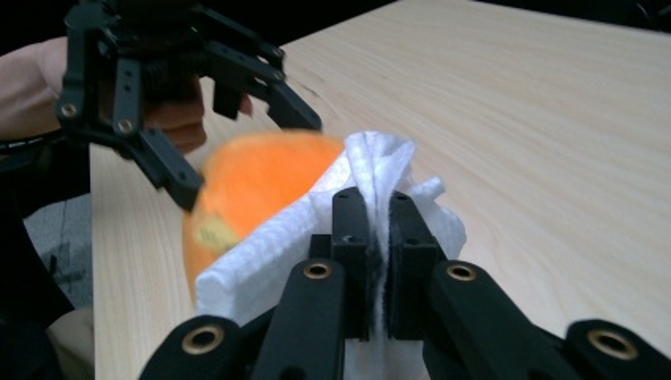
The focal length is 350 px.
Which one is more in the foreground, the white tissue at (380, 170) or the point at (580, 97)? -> the white tissue at (380, 170)
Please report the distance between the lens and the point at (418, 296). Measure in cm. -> 7.4 cm
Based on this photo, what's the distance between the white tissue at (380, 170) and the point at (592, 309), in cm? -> 16.1 cm
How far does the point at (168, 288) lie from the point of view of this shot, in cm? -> 24.1 cm
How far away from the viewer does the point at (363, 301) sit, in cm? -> 7.4 cm
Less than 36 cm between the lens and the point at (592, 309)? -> yes
